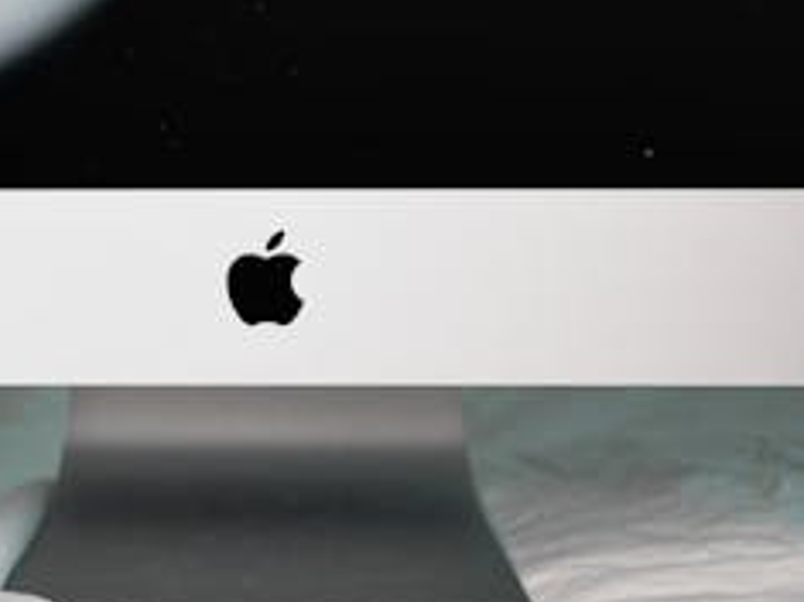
The range from the camera to the monitor stand @ (268, 504) is 1.36m.
Relative to the camera, point (111, 463) sits at a depth of 1.38m.
In camera coordinates, point (343, 347) has a depth of 1.28m.
The distance from the camera to point (402, 460) is 1.38m.
The distance between the camera and point (111, 234) comes out to 1.28m.
The vector from the monitor stand @ (268, 504) to point (111, 463) has a length of 0.06m.
Measured point to point, point (111, 234) and point (402, 460) are 0.17m apart.
